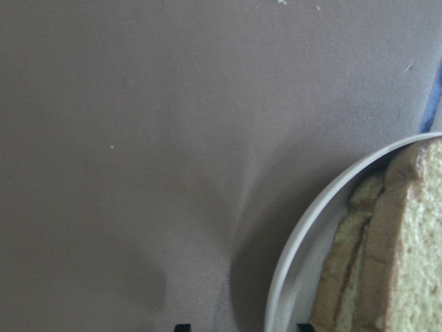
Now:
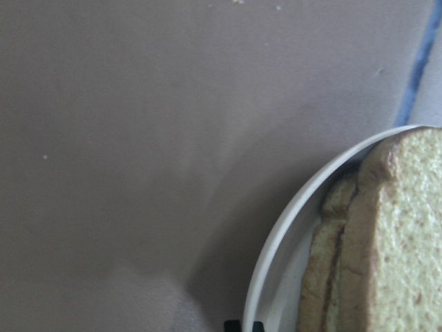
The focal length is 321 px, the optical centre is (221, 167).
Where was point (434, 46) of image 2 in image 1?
out of view
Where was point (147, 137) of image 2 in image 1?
[217, 131]
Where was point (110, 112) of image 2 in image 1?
[184, 106]
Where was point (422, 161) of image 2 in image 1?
out of view
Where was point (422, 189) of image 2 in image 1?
out of view
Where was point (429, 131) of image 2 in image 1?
out of view
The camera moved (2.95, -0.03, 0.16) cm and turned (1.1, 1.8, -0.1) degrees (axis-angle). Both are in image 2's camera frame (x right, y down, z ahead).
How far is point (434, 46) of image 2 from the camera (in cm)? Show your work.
Same point in image 1: out of view, so can't triangulate
Depth by eye ~ 22.1 cm
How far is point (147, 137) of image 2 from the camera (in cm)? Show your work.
Same point in image 1: (217, 131)
Lens distortion: small
Without the rotation = (217, 131) rotated by (-1.1, -1.8, 0.1) degrees = (207, 137)
Parallax in x = 207 - 147 = 60 px
Pixels from centre = 207 - 221 = -14 px
Depth = (focal length * move right - pixels from centre * move ahead) / parallax = (321 * 2.95 - (-14) * 0.16) / 60 = (946.95 - (-2.24)) / 60 = 949.19 / 60 = 15.8 cm
